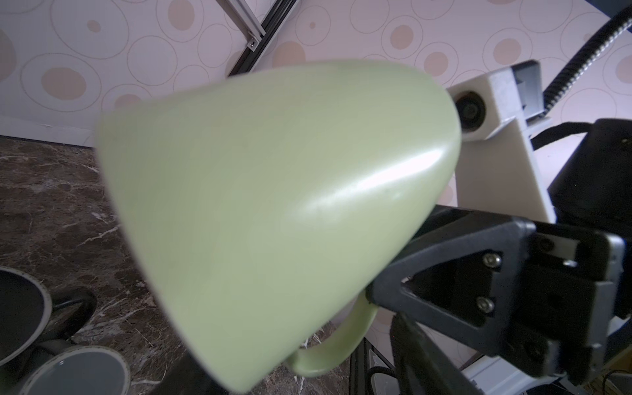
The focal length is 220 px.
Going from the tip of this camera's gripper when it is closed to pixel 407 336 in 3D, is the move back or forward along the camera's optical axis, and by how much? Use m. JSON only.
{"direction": "back", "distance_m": 0.017}

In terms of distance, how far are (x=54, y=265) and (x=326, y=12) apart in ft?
2.455

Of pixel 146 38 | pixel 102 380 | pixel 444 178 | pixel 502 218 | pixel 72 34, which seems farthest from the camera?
pixel 146 38

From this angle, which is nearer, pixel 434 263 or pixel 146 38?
pixel 434 263

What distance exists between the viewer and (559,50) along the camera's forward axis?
51.1 centimetres

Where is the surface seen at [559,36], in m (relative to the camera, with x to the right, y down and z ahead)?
(0.567, -0.349, 0.509)

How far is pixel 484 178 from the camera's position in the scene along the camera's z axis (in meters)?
0.138

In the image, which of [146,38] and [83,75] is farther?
[146,38]

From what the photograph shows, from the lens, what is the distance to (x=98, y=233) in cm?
33.8

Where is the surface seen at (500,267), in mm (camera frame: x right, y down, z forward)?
(91, 31, 107)

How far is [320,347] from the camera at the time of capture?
9.9 centimetres

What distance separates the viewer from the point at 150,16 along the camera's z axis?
42.6cm

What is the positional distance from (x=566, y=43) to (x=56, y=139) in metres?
1.109

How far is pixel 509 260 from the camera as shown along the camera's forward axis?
107mm

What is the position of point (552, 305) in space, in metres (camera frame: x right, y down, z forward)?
(0.112, 0.047, 0.103)

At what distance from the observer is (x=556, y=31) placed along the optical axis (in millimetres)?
510

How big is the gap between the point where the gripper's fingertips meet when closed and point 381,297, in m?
0.033

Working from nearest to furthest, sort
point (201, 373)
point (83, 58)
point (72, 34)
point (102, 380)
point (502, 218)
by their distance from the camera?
point (201, 373), point (502, 218), point (102, 380), point (72, 34), point (83, 58)

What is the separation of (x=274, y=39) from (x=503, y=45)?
0.594m

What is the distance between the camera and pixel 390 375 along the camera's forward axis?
48.3cm

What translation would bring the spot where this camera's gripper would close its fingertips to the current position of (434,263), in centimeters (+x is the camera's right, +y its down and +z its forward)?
(5.7, -2.2, 0.9)

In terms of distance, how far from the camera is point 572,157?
154 millimetres

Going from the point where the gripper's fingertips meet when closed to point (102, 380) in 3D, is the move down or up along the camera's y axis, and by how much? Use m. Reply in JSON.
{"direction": "down", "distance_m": 0.066}

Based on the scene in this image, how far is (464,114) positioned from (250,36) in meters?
0.683

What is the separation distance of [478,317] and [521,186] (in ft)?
0.235

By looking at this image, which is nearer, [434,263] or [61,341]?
[434,263]

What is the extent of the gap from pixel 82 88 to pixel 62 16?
0.371 feet
